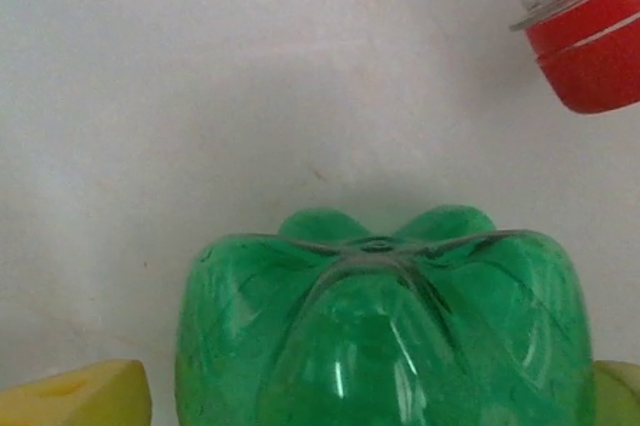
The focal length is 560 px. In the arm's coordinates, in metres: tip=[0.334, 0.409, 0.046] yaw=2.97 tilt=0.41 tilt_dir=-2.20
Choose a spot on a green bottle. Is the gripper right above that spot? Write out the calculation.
Green bottle: pixel (396, 382)
Going straight down, the gripper lands at: (368, 389)
Offset right in the picture ≈ -0.001 m
Offset up in the picture ≈ 0.012 m
Picture right, in the arm's axes = (cos(yaw), sin(yaw)) = (cos(2.97), sin(2.97)) = (-0.985, 0.171)
Picture up, in the arm's axes = (-sin(yaw), cos(yaw)) = (-0.171, -0.985)
Move = offset right × picture right + offset up × picture up = -0.001 × (-0.985, 0.171) + 0.012 × (-0.171, -0.985) = (-0.001, -0.012) m
Target = tip + move = (0.334, 0.409) + (-0.001, -0.012) = (0.333, 0.397) m
Length of the move = √((-0.001)² + (-0.012)²) = 0.012 m
Lined up (within 0.02 m)? 0.012 < 0.02, so yes
